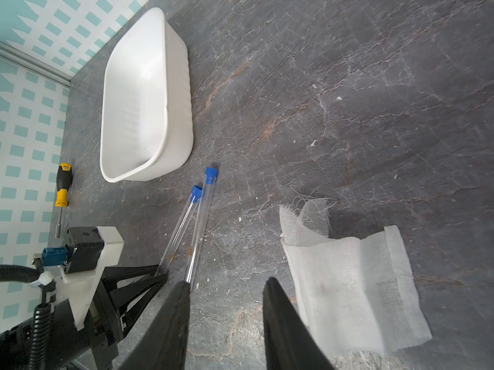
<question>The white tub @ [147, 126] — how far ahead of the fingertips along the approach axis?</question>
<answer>32.9 centimeters.</answer>
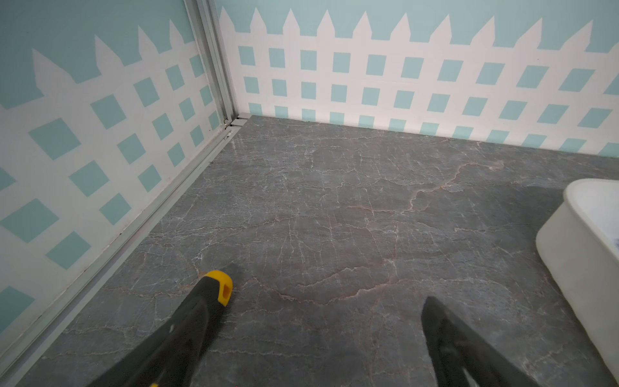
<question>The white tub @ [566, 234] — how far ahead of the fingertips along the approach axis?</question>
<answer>8.7 centimeters.</answer>
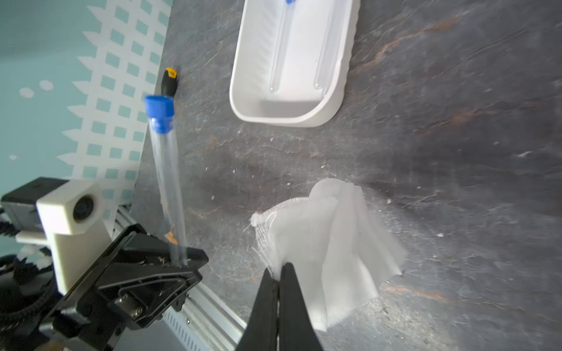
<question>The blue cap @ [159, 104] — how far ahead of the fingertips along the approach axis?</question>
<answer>5.7 centimeters.</answer>
